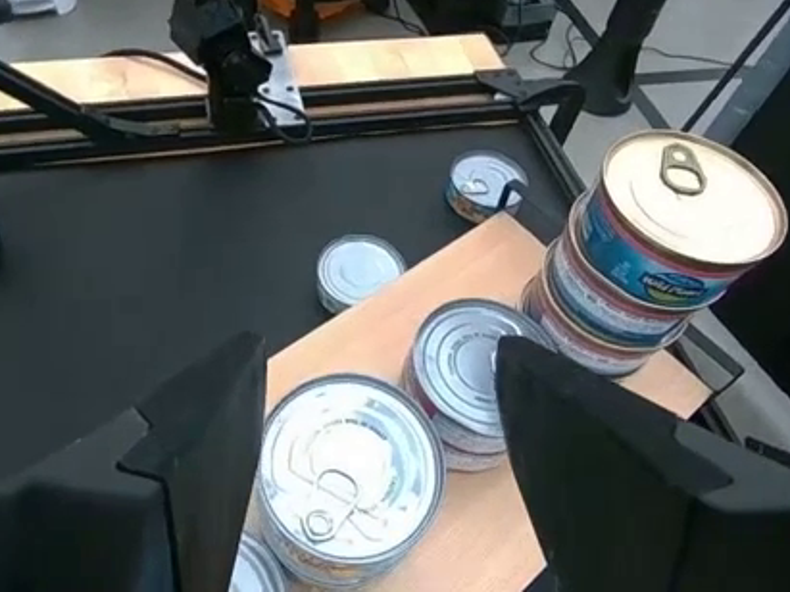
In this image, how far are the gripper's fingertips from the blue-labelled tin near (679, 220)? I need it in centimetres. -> 24.0 cm
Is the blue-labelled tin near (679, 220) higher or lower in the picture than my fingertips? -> higher
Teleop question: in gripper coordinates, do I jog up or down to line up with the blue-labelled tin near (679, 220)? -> down
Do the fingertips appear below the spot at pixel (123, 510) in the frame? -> no
